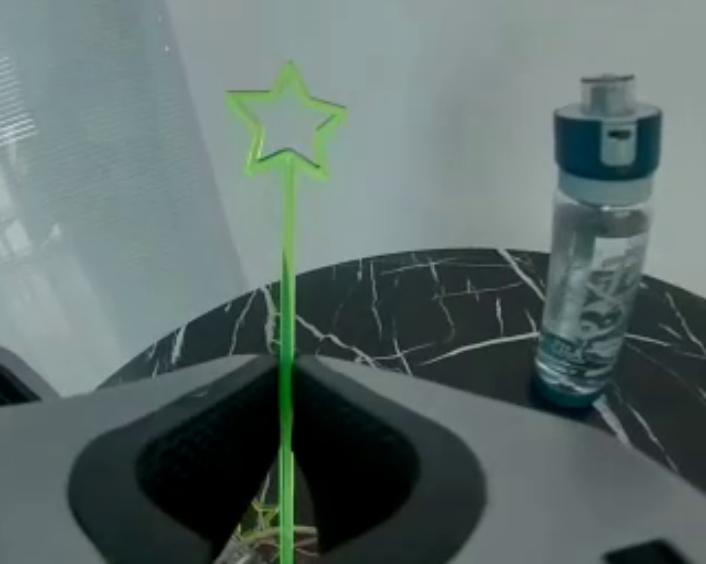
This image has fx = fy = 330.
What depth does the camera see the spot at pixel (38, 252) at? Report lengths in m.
0.85 metres

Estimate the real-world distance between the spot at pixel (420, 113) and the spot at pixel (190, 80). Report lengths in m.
0.89 metres

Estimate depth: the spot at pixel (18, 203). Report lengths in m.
0.75 metres

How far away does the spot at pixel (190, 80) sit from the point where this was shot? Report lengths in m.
0.95 metres

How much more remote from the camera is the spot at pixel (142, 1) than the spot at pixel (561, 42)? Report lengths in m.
0.34 metres

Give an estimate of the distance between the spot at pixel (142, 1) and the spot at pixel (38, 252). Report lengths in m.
0.97 metres

